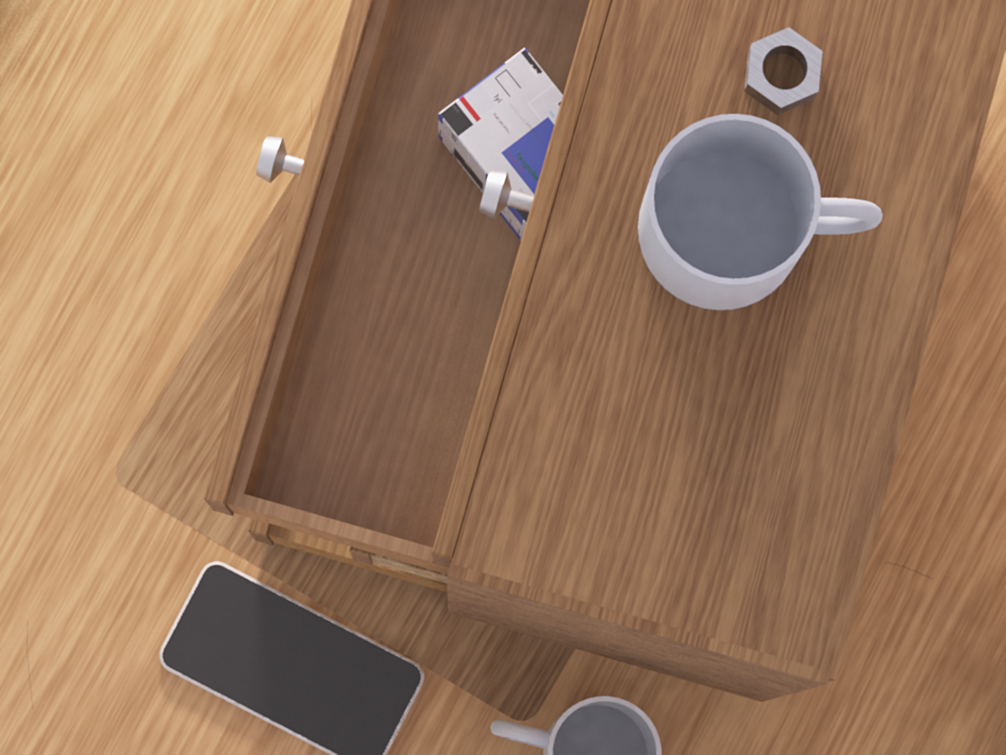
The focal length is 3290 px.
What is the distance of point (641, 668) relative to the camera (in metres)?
2.126

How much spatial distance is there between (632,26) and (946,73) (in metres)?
0.173

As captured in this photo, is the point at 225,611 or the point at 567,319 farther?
the point at 225,611

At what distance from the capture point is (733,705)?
6.970 ft

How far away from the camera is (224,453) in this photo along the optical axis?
1.864 meters

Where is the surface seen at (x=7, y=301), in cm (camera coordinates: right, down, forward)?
(-32.3, -5.0, 214.9)

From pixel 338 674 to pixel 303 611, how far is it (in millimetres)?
47

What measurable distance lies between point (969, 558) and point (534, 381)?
1.575 feet

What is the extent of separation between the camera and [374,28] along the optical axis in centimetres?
191.1

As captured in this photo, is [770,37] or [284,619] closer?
[770,37]

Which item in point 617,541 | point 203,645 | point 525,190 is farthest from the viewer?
point 203,645

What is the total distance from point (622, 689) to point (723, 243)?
0.444 metres

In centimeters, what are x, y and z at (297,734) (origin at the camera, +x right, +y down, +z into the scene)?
(-13.2, 22.9, 211.0)

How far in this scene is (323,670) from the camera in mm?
2115

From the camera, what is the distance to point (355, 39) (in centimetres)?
189.5

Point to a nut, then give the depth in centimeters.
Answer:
(793, 49), 177.9 centimeters

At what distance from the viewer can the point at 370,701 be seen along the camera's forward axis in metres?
2.113

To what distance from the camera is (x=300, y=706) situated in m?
2.112
